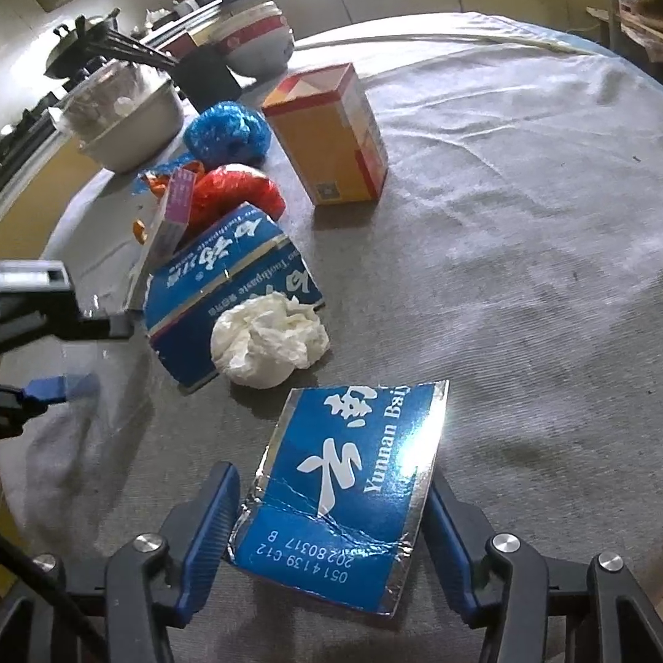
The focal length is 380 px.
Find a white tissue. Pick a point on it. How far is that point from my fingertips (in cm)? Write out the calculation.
Where the fingertips would meet: at (324, 473), depth ≈ 12.9 cm
White tissue: at (269, 337), depth ≈ 14.4 cm
Forward = object depth − fingertip depth = 14.4 − 12.9 = 1.5 cm
Right of the fingertips ≈ -2.1 cm
Down from the fingertips ≈ -4.9 cm
Total distance = √(forward² + right² + down²) = √(1.5² + (-2.1)² + (-4.9)²) = 5.5 cm
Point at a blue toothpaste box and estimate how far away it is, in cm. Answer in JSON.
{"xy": [334, 506], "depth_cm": 10.5}
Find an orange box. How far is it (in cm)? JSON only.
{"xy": [320, 115], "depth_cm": 16.8}
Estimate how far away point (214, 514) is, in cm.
9.1
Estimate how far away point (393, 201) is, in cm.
21.1
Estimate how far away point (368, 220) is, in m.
0.210
